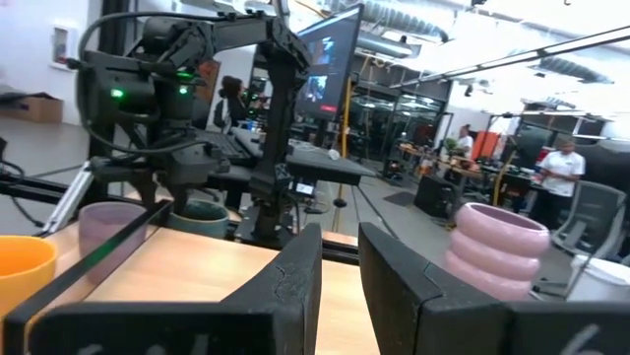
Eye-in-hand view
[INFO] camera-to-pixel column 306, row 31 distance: 1.4m.
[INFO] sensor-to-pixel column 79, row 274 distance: 0.2m.
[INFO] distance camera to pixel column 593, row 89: 4.2m.
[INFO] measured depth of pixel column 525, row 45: 3.9m.
